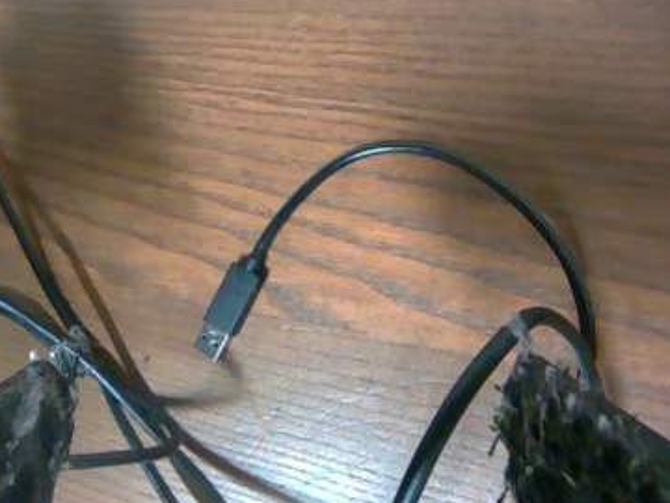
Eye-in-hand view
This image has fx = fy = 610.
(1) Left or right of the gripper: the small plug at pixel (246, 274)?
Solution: Left
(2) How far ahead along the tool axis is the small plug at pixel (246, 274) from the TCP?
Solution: 14.0 centimetres
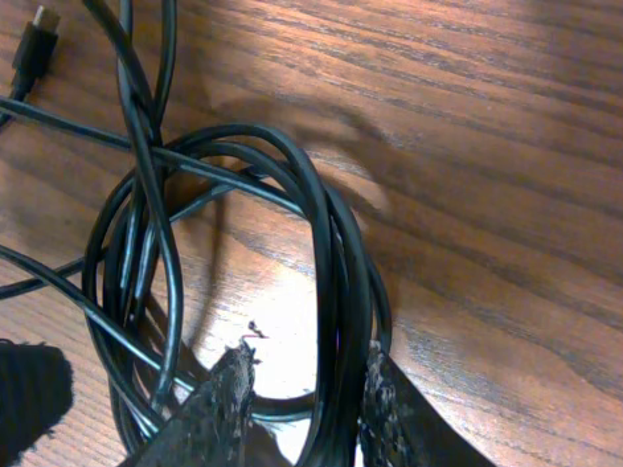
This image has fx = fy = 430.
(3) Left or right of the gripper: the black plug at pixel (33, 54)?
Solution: Left
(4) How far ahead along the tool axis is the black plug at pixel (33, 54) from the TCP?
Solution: 10.1 centimetres
